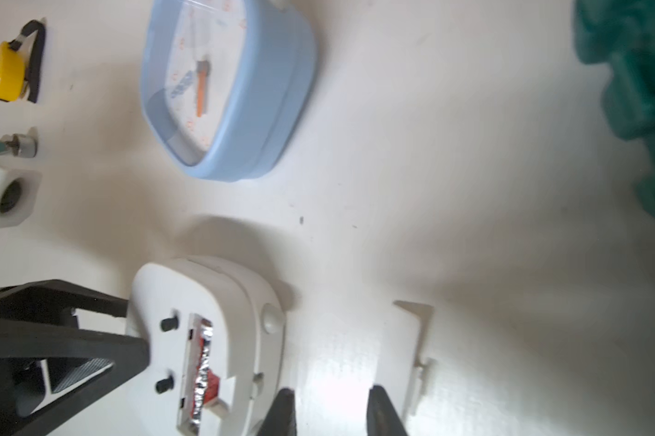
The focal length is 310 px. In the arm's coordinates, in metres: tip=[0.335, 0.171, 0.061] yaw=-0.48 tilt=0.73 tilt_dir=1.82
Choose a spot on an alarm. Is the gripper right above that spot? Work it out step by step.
Alarm: at (239, 304)
Spot straight below the gripper: (382, 359)
Error right in the picture: about -0.063 m
Error up in the picture: about 0.020 m
Picture right, in the arm's axes = (cos(yaw), sin(yaw)) = (cos(-0.48), sin(-0.48)) = (0.887, -0.462)
Picture up, in the arm's axes = (-sin(yaw), cos(yaw)) = (0.462, 0.887)
Move = error right * picture right + error up * picture up = -0.063 * (0.887, -0.462) + 0.020 * (0.462, 0.887) = (-0.047, 0.047) m
Goal = tip + move = (0.335, 0.171) + (-0.047, 0.047) = (0.288, 0.218) m
Length of the move = sqrt((-0.047)^2 + 0.047^2) = 0.066 m
Lined up (within 0.02 m)? 0.066 >= 0.02, so no
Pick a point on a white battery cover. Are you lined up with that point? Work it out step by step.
White battery cover: at (399, 355)
Spot straight below the gripper: (382, 359)
Error right in the picture: about 0.007 m
Error up in the picture: about 0.002 m
Picture right, in the arm's axes = (cos(yaw), sin(yaw)) = (cos(-0.48), sin(-0.48)) = (0.887, -0.462)
Picture up, in the arm's axes = (-sin(yaw), cos(yaw)) = (0.462, 0.887)
Move = error right * picture right + error up * picture up = 0.007 * (0.887, -0.462) + 0.002 * (0.462, 0.887) = (0.007, -0.001) m
Goal = tip + move = (0.335, 0.171) + (0.007, -0.001) = (0.342, 0.170) m
Length of the move = sqrt(0.007^2 + (-0.001)^2) = 0.007 m
Lined up (within 0.02 m)? 0.007 < 0.02, so yes
